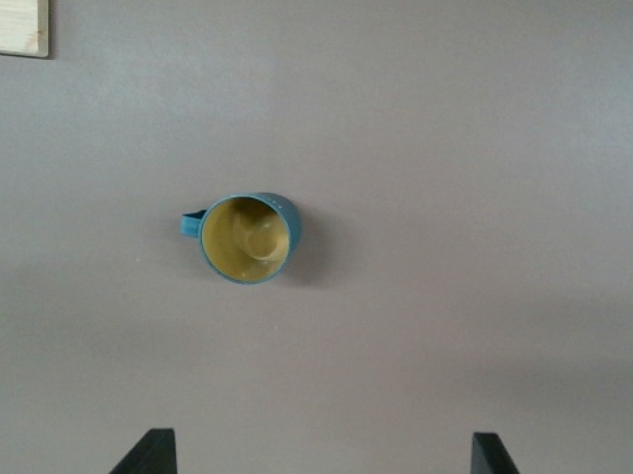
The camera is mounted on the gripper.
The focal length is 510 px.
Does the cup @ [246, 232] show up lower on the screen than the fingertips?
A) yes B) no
B)
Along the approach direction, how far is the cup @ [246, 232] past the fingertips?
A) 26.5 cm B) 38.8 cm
B)
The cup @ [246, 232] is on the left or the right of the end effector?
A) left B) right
A)
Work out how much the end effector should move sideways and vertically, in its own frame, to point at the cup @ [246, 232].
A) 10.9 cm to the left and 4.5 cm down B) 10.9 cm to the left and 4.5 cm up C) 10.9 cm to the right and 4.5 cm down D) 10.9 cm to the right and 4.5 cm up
B)
